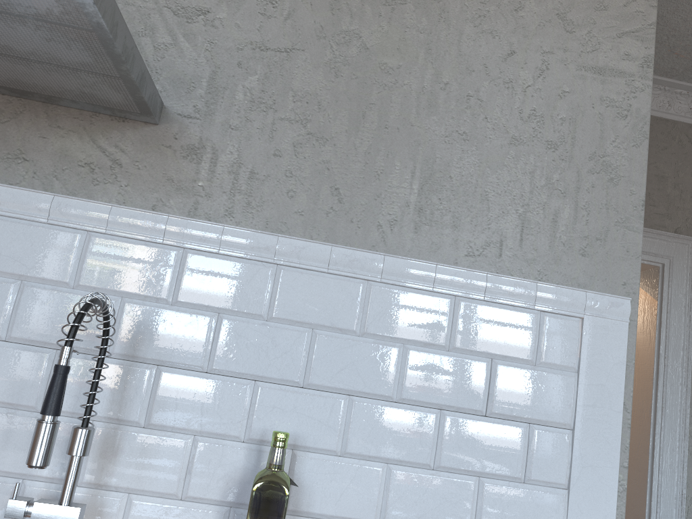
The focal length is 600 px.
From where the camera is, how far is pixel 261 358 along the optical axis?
1192mm

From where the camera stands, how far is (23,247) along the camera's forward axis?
117cm

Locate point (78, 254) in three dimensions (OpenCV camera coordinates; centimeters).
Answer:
(-58, -1, 118)

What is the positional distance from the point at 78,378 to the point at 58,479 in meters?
0.18

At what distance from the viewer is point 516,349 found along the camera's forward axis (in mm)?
1265

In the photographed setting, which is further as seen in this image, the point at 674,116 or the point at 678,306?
the point at 674,116

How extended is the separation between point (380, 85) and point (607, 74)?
0.57 meters

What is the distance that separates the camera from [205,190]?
4.21 feet

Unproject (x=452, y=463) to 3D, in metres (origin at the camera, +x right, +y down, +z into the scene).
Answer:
(0.16, 0.41, 1.20)

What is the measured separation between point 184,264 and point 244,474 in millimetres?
428

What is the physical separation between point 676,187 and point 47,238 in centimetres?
356

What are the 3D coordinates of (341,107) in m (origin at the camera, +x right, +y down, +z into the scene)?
(-0.07, -0.34, 1.36)

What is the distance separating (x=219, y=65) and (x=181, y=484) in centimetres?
88

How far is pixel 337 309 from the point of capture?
1.23m

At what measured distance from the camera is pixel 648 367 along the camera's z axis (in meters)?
3.50

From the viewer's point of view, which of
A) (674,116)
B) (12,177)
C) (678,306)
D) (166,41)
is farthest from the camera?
(674,116)

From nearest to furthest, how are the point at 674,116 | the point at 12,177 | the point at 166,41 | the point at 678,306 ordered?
the point at 12,177
the point at 166,41
the point at 678,306
the point at 674,116

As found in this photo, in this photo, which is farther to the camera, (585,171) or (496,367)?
(585,171)

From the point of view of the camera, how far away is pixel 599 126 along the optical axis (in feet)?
4.72

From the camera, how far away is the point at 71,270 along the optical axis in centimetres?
117

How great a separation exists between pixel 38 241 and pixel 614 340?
3.97 feet

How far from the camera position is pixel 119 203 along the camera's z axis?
1254 mm

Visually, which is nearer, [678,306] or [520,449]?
[520,449]
